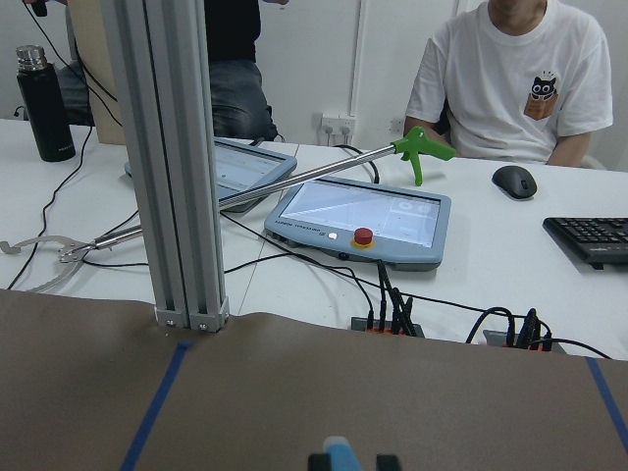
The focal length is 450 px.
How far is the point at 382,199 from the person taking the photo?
781 mm

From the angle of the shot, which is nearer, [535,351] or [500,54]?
[535,351]

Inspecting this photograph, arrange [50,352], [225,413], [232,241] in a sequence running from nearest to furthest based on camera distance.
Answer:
[225,413], [50,352], [232,241]

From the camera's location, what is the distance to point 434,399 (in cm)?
37.6

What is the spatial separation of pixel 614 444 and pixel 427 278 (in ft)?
1.019

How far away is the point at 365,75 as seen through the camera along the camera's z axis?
1705 millimetres

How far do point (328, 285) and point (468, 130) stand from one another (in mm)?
712

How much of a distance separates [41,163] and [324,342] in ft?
2.473

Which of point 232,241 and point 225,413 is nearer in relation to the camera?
point 225,413

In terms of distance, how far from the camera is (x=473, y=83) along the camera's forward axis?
1.091 metres

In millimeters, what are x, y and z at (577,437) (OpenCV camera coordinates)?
(209, 161, 357)

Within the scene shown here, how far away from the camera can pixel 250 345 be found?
41.0 cm

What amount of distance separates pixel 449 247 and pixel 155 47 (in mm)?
537

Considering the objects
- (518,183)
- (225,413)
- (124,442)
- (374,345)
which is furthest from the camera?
(518,183)

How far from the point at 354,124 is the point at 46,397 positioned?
1612 millimetres

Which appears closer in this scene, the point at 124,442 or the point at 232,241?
the point at 124,442

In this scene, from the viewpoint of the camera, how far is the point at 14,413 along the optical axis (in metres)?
0.322

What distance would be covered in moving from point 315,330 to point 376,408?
104 millimetres

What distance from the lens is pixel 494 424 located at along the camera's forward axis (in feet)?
1.181

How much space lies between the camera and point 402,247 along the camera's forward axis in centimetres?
64.8

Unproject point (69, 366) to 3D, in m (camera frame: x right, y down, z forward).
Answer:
(-0.198, 0.107, 0.365)

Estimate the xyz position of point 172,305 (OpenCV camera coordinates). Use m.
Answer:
(-0.128, 0.065, 0.408)

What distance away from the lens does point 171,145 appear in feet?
1.148
